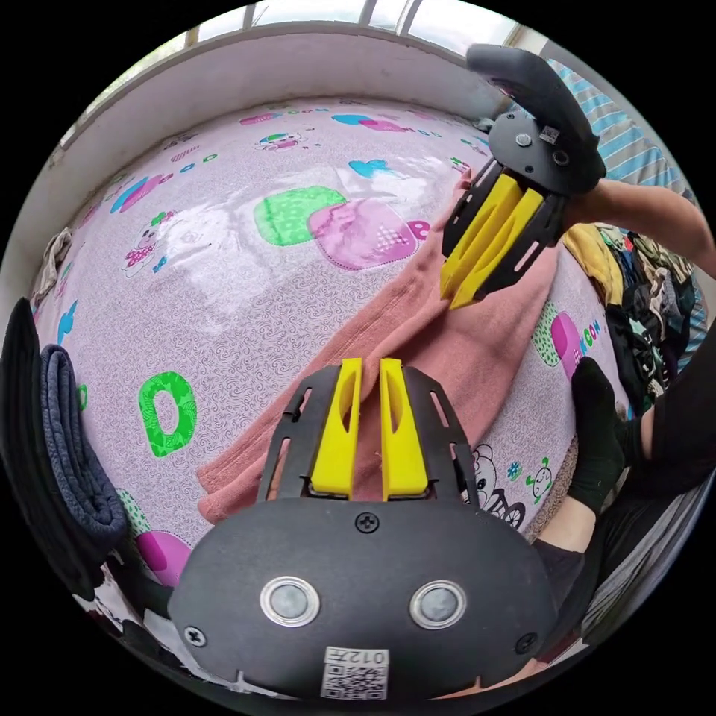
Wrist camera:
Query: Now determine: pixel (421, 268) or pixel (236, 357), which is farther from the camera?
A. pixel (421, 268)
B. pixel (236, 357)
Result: A
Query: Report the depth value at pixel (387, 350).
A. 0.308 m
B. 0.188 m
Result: B
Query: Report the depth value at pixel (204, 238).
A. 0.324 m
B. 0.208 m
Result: B
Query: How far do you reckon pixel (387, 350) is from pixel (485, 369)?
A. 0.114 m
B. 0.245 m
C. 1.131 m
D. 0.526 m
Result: A
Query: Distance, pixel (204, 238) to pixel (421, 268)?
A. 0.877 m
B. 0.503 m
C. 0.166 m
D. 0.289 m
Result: D
